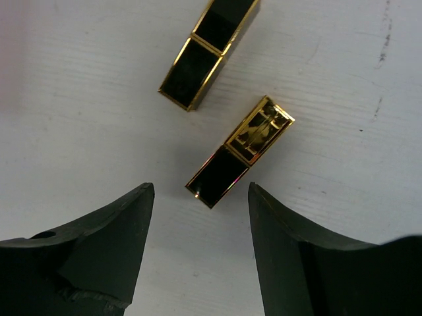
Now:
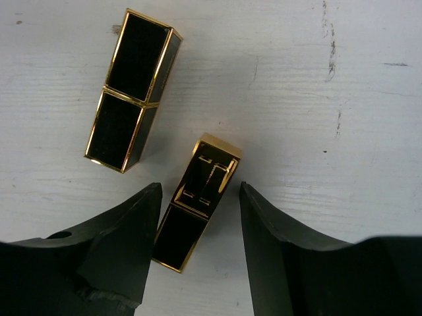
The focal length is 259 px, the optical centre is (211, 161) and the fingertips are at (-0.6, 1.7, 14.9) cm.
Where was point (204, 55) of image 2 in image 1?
[274, 27]
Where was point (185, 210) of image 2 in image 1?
[233, 153]
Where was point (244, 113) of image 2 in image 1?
[298, 84]
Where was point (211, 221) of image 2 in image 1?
[251, 170]
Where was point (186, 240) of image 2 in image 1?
[226, 178]
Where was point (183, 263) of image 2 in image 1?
[217, 198]
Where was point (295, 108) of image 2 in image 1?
[342, 88]
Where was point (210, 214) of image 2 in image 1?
[252, 162]
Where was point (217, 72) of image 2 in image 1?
[283, 44]
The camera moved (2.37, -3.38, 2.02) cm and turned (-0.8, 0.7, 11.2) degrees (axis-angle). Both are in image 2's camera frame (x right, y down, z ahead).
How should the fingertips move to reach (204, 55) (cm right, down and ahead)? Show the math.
Same point in image 1: (274, 27)
Lens distortion: small
Corrected for the turn = (274, 27) rotated by (0.8, -0.7, -11.2) degrees = (243, 13)
Shift in y = 13 - 55 = -42 px
Pixels from centre = 13 - 161 = -148 px
Depth = (focal length × move down - pixels from centre × move ahead) / shift = (259 × (-3.38) - (-148) × 2.02) / (-42) = (-875.42 - (-298.96)) / (-42) = -576.46 / (-42) = 13.7 cm
Right of the camera = (x - centre x) × depth / focal length = (204 - 211) × 13.7 / 259 = -0.4 cm
Down from the camera = (y - centre y) × depth / focal length = (55 - 161) × 13.7 / 259 = -5.6 cm
From the fingertips = (right, down, depth) - fingertips = (-0.4, -5.6, 13.7) - (-0.6, 1.7, 14.9) = (0.2, -7.3, -1.2) cm
Would closing now pinch that exact spot? no
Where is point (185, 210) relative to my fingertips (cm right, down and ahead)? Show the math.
Same point in image 1: (233, 153)
Lens distortion: small
Corrected for the turn = (233, 153) rotated by (0.8, -0.7, -11.2) degrees = (228, 146)
Shift in y = 146 - 210 = -64 px
Pixels from centre = 146 - 161 = -15 px
Depth = (focal length × move down - pixels from centre × move ahead) / shift = (259 × (-3.38) - (-15) × 2.02) / (-64) = (-875.42 - (-30.3)) / (-64) = -845.12 / (-64) = 13.2 cm
Right of the camera = (x - centre x) × depth / focal length = (185 - 211) × 13.2 / 259 = -1.3 cm
Down from the camera = (y - centre y) × depth / focal length = (210 - 161) × 13.2 / 259 = 2.5 cm
From the fingertips = (right, down, depth) - fingertips = (-1.3, 2.5, 13.2) - (-0.6, 1.7, 14.9) = (-0.7, 0.8, -1.7) cm
Would closing now pinch that exact spot? yes
